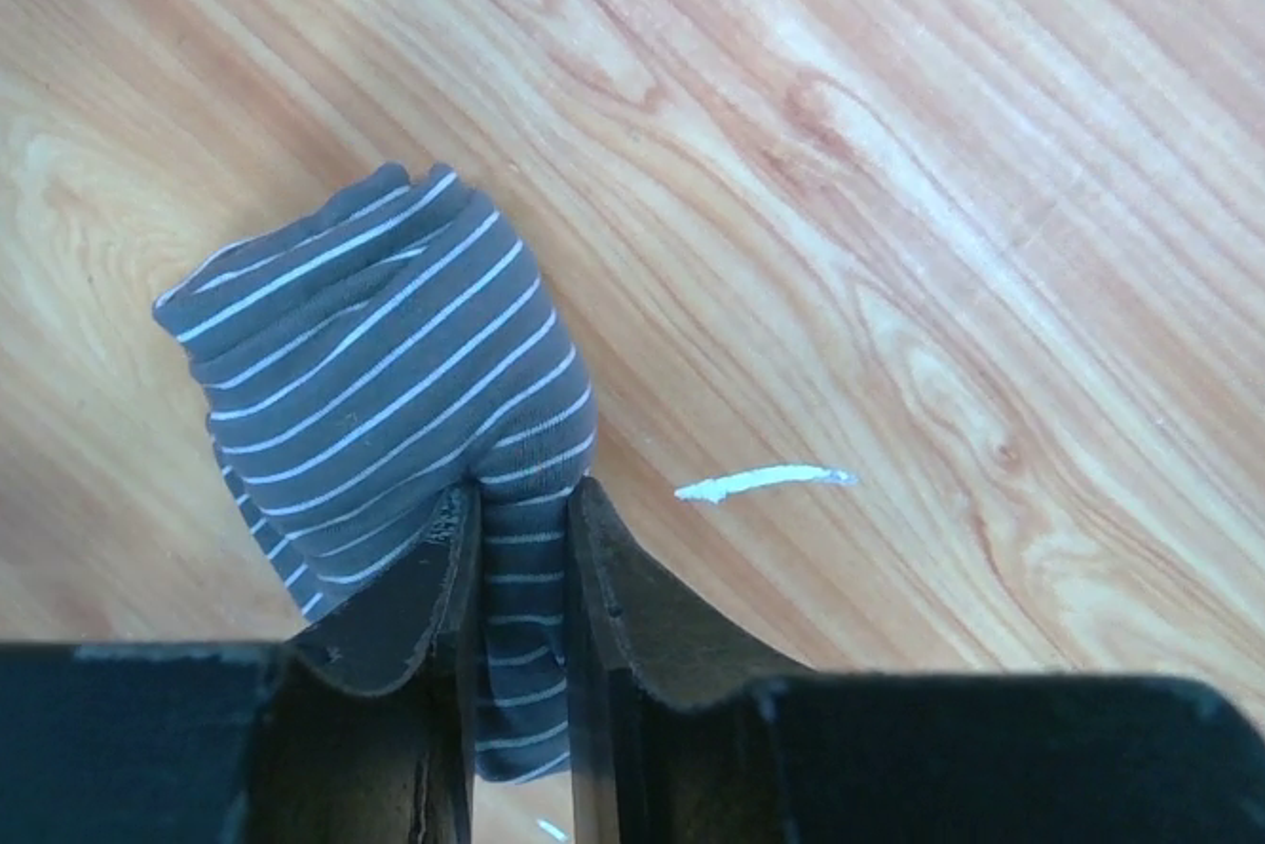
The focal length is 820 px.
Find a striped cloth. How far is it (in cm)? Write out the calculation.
Pixel: (369, 329)
Opposite edges: (308, 217), (563, 765)
Span in pixels = √((563 − 308)² + (765 − 217)²) = 604 px
Real span ≈ 10.2 cm
Distance = focal length × real span ÷ span in pixels = 820 × 10.2 ÷ 604 = 13.8 cm
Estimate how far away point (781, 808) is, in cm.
3.3
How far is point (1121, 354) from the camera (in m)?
0.141
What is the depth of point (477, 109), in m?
0.150
